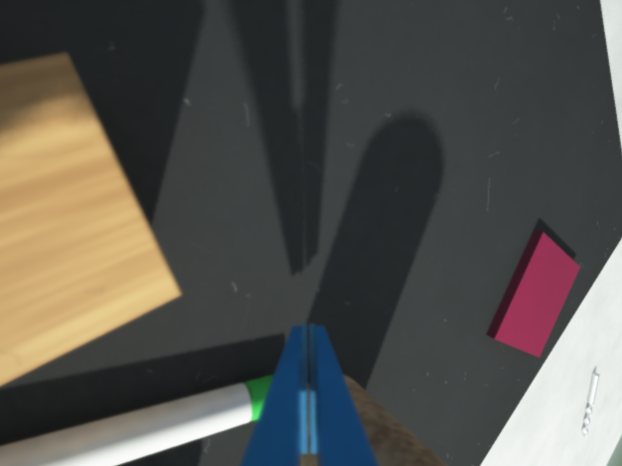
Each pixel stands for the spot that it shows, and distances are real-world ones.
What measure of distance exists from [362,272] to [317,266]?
0.068ft

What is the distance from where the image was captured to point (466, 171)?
0.500ft

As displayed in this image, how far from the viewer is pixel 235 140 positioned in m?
0.097

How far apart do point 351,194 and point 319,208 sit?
0.044 ft

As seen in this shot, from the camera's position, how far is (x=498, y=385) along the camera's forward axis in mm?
214

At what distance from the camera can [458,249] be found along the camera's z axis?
0.162m

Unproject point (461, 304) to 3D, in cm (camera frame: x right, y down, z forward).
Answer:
(7.2, 3.5, 17.4)

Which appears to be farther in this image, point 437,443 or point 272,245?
point 437,443

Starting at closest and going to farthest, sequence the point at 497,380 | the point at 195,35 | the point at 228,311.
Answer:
1. the point at 195,35
2. the point at 228,311
3. the point at 497,380

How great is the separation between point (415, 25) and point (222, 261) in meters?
0.099

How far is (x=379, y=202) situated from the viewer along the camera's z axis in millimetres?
130

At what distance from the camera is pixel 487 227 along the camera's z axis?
6.70 inches

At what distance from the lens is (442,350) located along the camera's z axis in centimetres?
17.5

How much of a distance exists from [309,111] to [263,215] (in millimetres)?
34

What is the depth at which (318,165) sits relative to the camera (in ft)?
0.371

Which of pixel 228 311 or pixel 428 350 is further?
pixel 428 350

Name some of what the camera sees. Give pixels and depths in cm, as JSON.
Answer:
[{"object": "marker", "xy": [136, 431], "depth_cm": 9.2}, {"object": "block", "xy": [61, 222], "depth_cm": 4.9}, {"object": "tile", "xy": [534, 295], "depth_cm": 20.1}]

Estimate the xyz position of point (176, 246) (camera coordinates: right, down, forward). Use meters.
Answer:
(-0.036, 0.004, 0.096)
